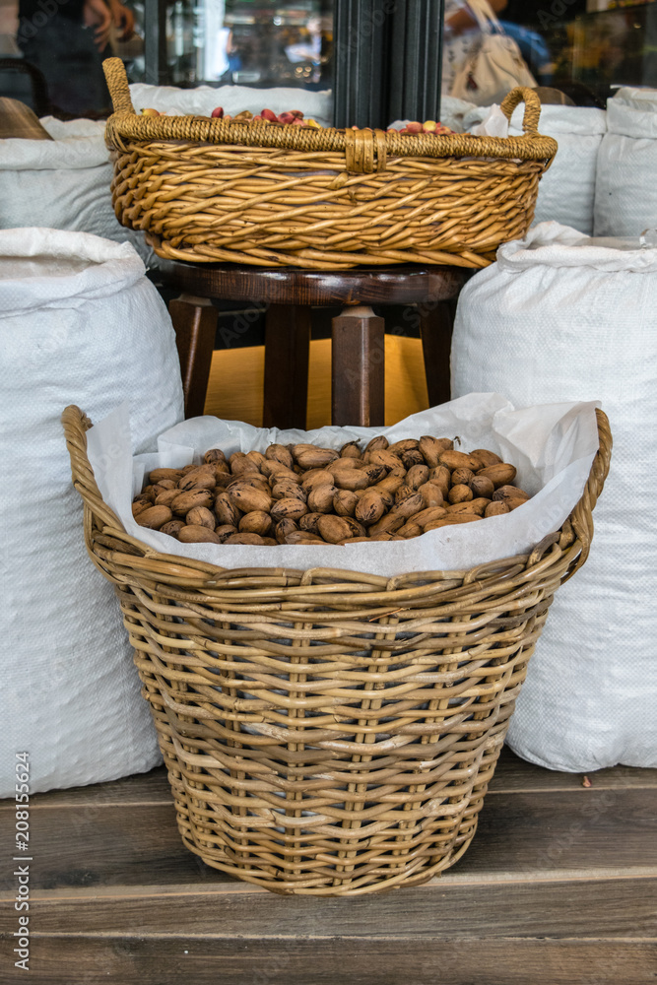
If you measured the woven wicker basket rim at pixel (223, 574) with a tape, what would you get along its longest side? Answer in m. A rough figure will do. 0.5
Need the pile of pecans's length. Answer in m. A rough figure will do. 0.4
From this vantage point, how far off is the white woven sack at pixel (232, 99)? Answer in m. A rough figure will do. 2.4
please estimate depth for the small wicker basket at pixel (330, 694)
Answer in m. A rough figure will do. 1.3
